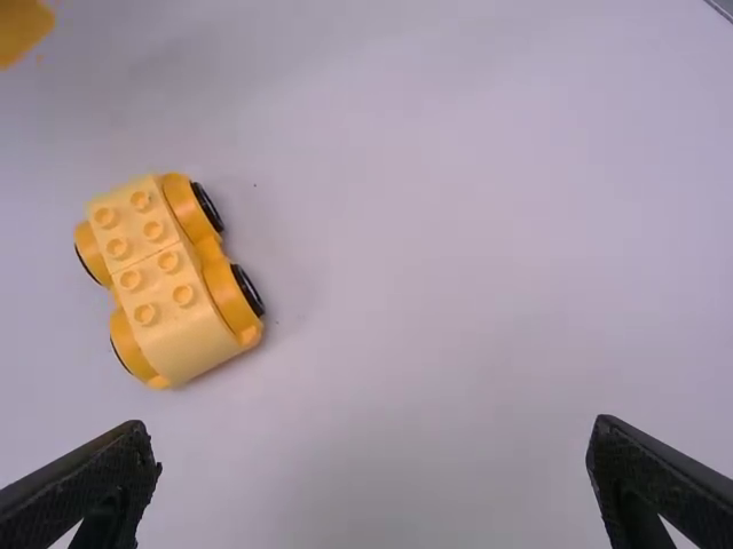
the depth at the black wheel at (245, 285), in cm? Answer: 19.0
Left of the end effector or right of it, where's the black wheel at (245, 285)? Answer: left
